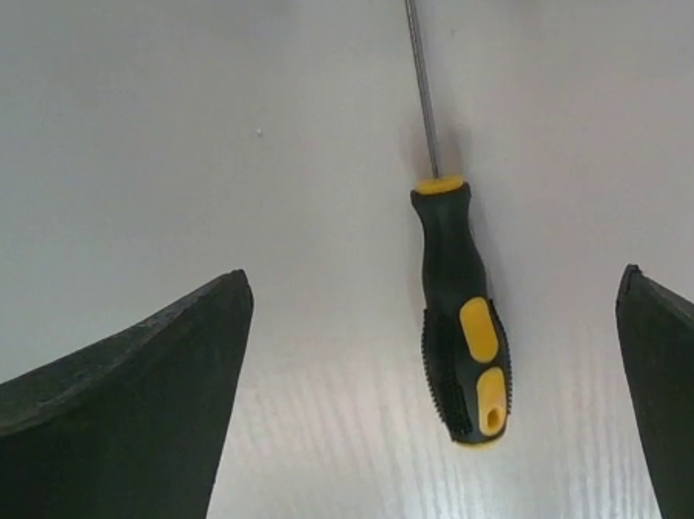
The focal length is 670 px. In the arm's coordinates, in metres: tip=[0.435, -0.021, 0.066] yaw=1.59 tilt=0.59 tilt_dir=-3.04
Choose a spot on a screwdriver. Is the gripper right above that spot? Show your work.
Screwdriver: at (463, 342)
Where the gripper would land: (440, 228)
Offset right in the image: about 0.007 m
Offset up in the image: about -0.032 m
Image right, in the arm's axes = (cos(yaw), sin(yaw)) = (cos(1.59), sin(1.59)) = (-0.019, 1.000)
Image up, in the arm's axes = (-sin(yaw), cos(yaw)) = (-1.000, -0.019)
Move = offset right * image right + offset up * image up = 0.007 * (-0.019, 1.000) + (-0.032) * (-1.000, -0.019) = (0.032, 0.008) m
Target = tip + move = (0.435, -0.021) + (0.032, 0.008) = (0.467, -0.013) m
Distance to move = sqrt(0.032^2 + 0.008^2) = 0.033 m
Lined up (within 0.02 m)? 0.033 >= 0.02, so no
